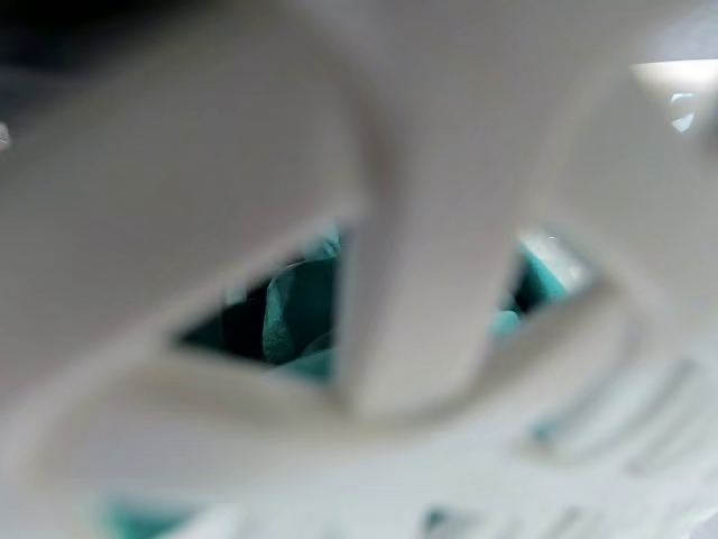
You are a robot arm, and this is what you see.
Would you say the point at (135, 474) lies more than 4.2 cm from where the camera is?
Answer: Yes.
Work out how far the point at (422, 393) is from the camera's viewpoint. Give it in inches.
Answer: 2.5 in from the camera.
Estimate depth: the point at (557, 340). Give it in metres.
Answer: The point at (557, 340) sits about 0.043 m away.
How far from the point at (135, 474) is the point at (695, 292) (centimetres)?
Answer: Roughly 8.9 cm.
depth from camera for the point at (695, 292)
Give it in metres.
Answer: Roughly 0.042 m from the viewpoint.
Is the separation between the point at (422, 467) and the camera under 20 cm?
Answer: Yes.
